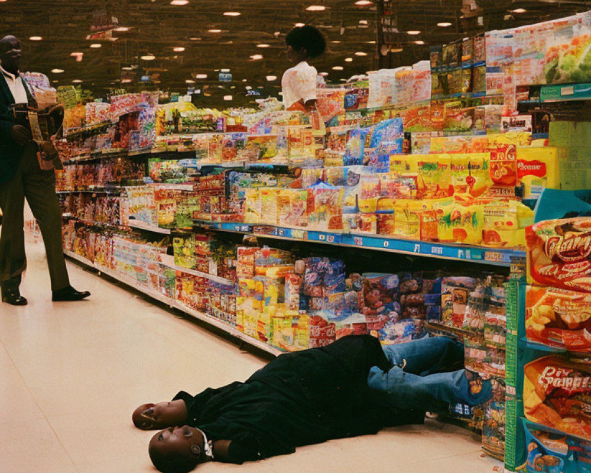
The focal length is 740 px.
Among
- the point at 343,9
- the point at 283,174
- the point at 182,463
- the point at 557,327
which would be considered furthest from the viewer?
the point at 343,9

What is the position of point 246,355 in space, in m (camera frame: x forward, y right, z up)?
(4.87, -0.32, -0.78)

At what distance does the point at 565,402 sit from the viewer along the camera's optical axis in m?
2.29

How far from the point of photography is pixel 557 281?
229 centimetres

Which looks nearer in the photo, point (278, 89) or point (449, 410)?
point (449, 410)

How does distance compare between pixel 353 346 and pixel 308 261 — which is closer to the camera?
pixel 353 346

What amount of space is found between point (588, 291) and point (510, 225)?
704mm

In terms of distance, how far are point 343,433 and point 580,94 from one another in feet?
5.88

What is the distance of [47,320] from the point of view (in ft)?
19.9

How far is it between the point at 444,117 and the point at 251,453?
6.31 feet

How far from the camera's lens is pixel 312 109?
16.6ft

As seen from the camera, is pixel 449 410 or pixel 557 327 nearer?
pixel 557 327

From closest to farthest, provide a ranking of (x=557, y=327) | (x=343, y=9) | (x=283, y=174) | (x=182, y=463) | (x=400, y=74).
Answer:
(x=557, y=327)
(x=182, y=463)
(x=400, y=74)
(x=283, y=174)
(x=343, y=9)

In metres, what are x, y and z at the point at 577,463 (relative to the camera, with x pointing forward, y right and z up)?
(2.29, 0.88, -0.71)

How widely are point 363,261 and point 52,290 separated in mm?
3717

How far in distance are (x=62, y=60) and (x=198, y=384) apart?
8.48m

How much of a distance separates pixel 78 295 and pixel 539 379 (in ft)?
18.2

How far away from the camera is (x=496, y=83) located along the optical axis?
3.48m

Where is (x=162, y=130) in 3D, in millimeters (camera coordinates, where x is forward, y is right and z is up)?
(6902, -1242, 988)

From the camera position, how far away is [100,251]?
29.3 feet

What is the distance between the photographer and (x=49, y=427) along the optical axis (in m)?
3.49

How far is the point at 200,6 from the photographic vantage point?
923cm

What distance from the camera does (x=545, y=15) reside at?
16.2ft
